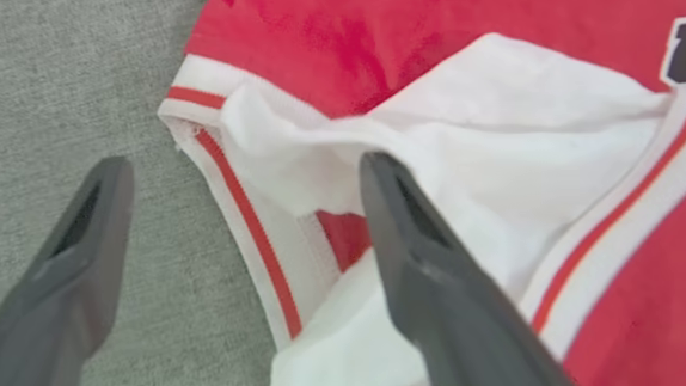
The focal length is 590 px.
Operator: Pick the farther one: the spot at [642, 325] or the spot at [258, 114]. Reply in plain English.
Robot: That would be the spot at [642, 325].
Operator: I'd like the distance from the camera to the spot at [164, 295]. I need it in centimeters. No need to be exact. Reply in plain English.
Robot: Around 17 centimetres.
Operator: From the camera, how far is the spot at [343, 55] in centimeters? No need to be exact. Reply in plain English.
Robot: Roughly 18 centimetres.
